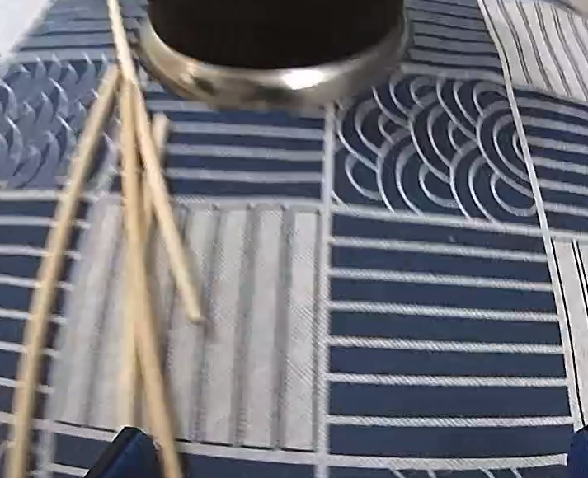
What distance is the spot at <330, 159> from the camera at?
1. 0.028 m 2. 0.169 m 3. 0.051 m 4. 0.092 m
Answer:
2.
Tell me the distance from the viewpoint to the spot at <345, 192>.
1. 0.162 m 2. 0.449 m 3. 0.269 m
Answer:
1.
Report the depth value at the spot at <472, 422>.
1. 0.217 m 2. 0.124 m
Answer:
2.
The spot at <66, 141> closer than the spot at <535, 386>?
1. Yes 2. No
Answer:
2.
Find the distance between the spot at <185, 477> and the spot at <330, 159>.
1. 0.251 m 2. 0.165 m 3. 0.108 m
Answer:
3.
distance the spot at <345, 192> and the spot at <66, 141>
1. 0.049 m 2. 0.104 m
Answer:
2.
